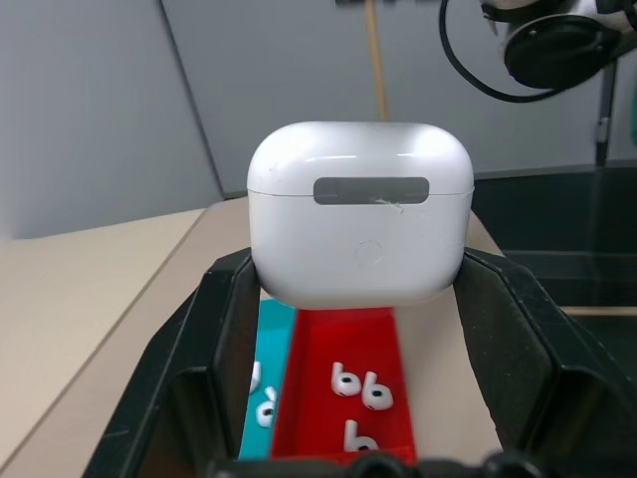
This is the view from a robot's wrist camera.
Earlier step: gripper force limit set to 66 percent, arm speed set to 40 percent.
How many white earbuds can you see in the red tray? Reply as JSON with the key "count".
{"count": 3}
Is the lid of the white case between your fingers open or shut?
The lid of the white case is shut.
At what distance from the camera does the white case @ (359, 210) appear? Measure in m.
It's roughly 0.084 m from the lens.
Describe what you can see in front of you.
A glossy white earbud case is between your dark gripper fingers. Below it, on a pale tabletop, are a red tray and a teal tray with small white earbuds in them. Grey panels stand behind, and part of some silver and black equipment with a cable shows at the top right.
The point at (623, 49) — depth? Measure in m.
Maybe 0.241 m.
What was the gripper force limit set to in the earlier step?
The gripper force limit was set to 66 percent.
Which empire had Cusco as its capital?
The Inca Empire
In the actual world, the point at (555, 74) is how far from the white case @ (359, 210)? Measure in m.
Close to 0.247 m.
